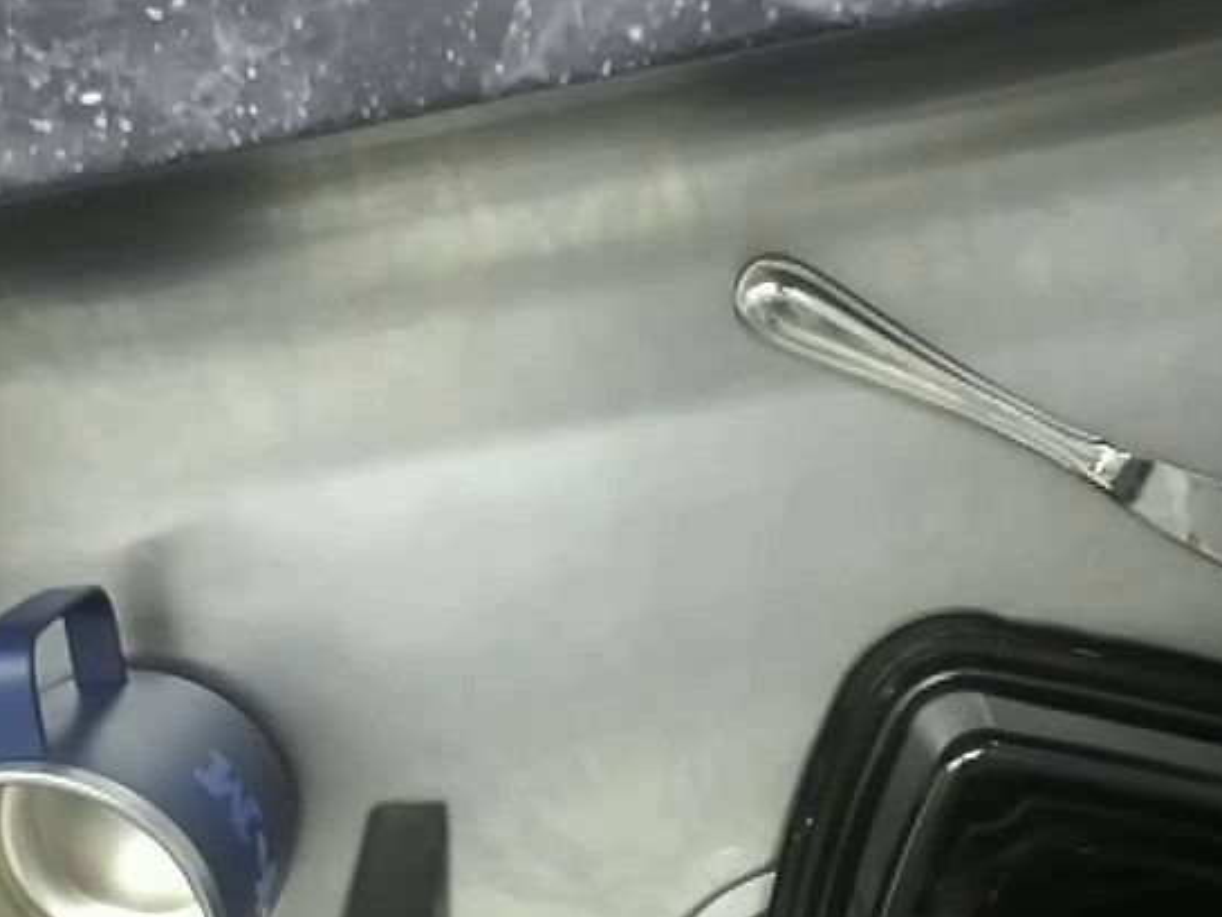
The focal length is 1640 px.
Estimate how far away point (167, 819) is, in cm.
37.0
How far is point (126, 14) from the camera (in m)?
0.275
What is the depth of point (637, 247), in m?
0.424
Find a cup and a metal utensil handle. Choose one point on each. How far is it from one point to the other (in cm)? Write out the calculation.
Cup: at (70, 873), depth ≈ 46.8 cm
Metal utensil handle: at (797, 306), depth ≈ 42.4 cm
Gap in the image plane ≈ 25.2 cm
Depth gap = 46.8 − 42.4 = 4.4 cm
Distance = √(gap in the image plane² + depth gap²) = √(25.2² + 4.4²) = 25.6 cm
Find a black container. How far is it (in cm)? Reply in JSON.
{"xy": [1077, 799], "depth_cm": 41.7}
